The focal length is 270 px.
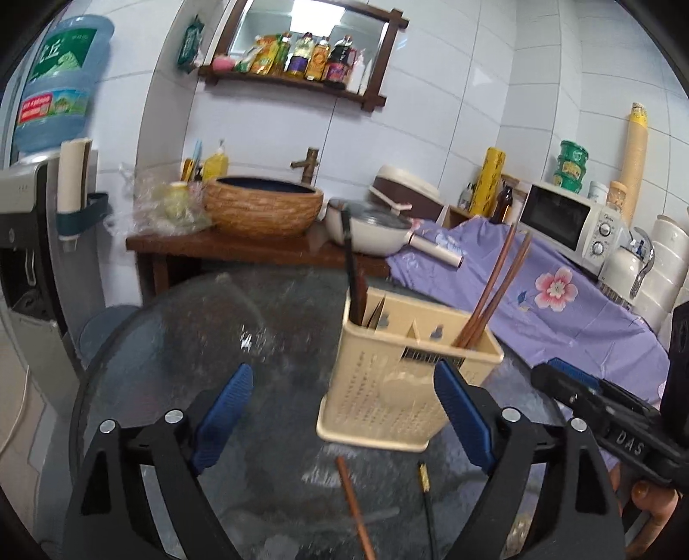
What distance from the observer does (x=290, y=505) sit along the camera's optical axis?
0.593 ft

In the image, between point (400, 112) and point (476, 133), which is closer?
point (400, 112)

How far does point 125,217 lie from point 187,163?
402mm

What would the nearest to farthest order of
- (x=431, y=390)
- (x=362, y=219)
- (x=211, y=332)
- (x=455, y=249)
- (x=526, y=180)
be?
(x=431, y=390) → (x=211, y=332) → (x=362, y=219) → (x=455, y=249) → (x=526, y=180)

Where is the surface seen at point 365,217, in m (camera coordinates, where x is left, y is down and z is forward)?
(-0.063, -0.211, 0.749)

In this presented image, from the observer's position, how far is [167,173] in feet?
2.455

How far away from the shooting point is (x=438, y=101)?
0.965 meters

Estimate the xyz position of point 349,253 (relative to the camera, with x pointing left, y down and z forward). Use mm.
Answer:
(-4, -30, 213)

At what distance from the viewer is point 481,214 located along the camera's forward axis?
43.44 inches

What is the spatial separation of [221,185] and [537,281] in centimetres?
104.0

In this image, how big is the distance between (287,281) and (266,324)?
0.165 metres

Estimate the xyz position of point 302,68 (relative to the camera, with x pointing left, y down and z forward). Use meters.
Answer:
(0.158, -0.833, 0.723)

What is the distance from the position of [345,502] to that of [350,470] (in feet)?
0.128

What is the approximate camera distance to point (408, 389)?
21.1 cm

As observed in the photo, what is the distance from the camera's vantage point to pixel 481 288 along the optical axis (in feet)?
2.502

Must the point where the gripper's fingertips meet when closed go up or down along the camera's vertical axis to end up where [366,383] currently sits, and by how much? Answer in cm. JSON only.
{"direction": "down", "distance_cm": 4.3}

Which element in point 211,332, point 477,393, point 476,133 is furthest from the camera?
point 476,133

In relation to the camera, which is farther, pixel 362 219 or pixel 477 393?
pixel 362 219

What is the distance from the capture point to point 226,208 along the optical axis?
651 mm

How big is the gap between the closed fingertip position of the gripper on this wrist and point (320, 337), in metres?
0.297

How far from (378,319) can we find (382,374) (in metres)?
0.064

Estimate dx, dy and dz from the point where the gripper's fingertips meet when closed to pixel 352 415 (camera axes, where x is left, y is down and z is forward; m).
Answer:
(-0.008, 0.088, 0.108)

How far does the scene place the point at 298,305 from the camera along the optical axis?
49.4 centimetres

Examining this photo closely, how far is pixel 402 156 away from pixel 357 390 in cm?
114.2

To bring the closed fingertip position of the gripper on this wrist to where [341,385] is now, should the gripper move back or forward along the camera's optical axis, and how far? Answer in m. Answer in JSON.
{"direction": "forward", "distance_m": 0.086}

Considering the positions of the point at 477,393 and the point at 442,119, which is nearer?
the point at 477,393

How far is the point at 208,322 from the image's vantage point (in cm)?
37.9
